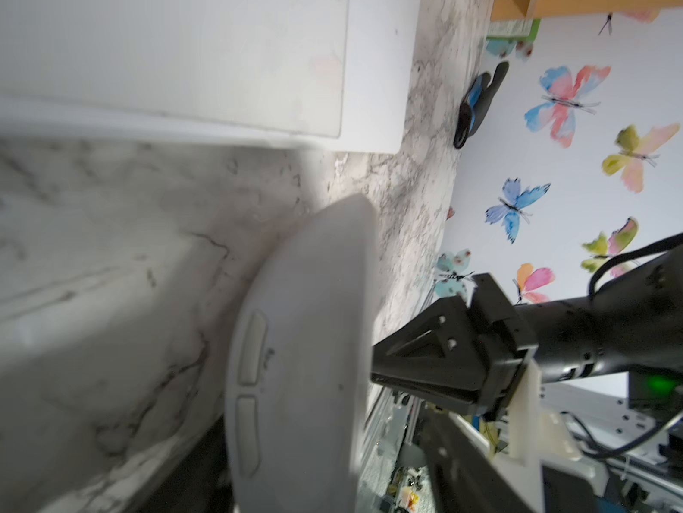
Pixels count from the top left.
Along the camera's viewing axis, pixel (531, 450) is 153mm out.
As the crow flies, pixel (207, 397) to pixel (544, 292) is 825mm.
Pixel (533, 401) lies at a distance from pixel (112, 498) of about 195mm.
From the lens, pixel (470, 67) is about 493mm away.
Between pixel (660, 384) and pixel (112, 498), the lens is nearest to pixel (112, 498).
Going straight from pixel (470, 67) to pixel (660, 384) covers 476mm.
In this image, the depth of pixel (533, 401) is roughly 168mm.
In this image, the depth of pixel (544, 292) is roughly 716mm.
